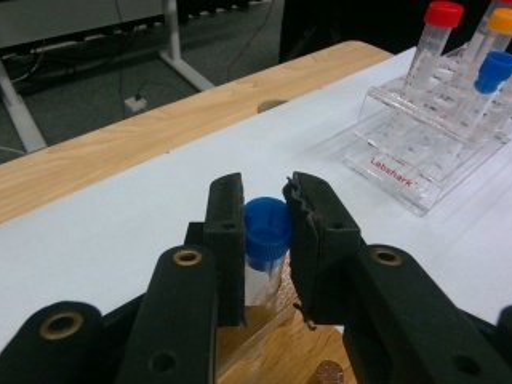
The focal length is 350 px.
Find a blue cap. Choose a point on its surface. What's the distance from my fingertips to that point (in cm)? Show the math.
Where the fingertips would meet: pixel (263, 215), depth ≈ 11.4 cm
Blue cap: pixel (498, 66), depth ≈ 19.3 cm
Forward = object depth - fingertip depth = 19.3 - 11.4 = 7.9 cm
Right of the fingertips ≈ 13.8 cm
Down from the fingertips ≈ -7.8 cm
Total distance = sqrt(forward^2 + right^2 + down^2) = sqrt(7.9^2 + 13.8^2 + (-7.8)^2) = 17.7 cm
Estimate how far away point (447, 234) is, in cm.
25.5
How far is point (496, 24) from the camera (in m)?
0.240
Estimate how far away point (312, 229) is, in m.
0.078
